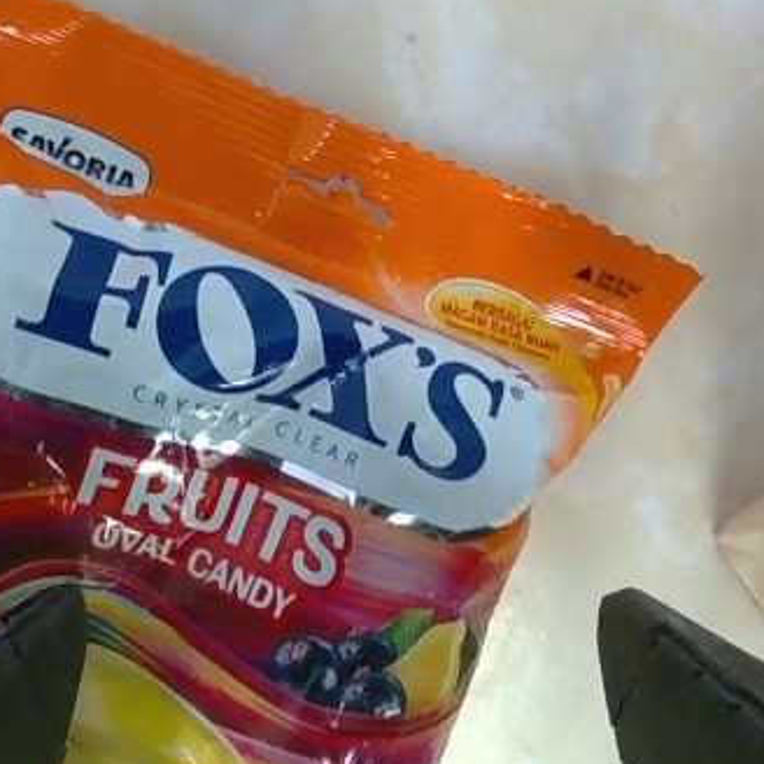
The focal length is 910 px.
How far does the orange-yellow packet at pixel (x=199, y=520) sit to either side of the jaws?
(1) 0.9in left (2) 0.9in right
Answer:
(1) 0.9in left
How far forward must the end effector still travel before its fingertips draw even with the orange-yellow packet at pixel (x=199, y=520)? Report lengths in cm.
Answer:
0.7cm
